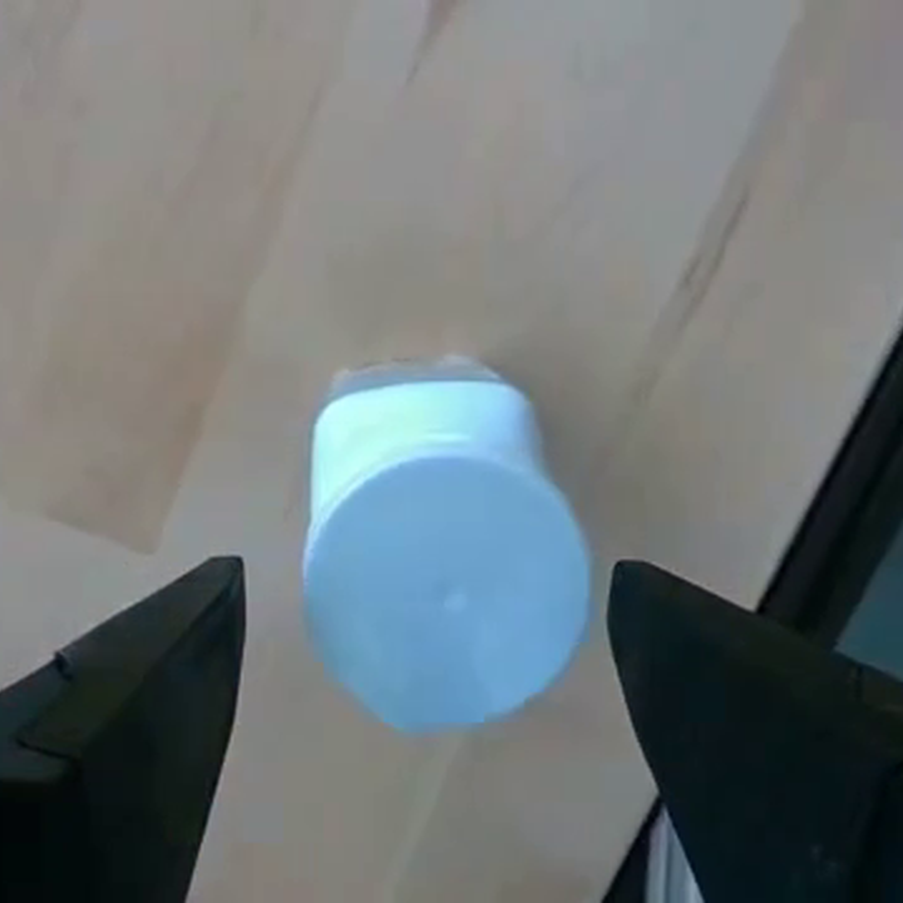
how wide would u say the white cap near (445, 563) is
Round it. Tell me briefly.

4 cm wide.

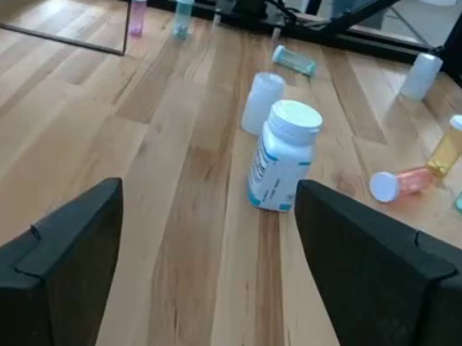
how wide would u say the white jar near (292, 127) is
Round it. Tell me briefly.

4 cm wide.

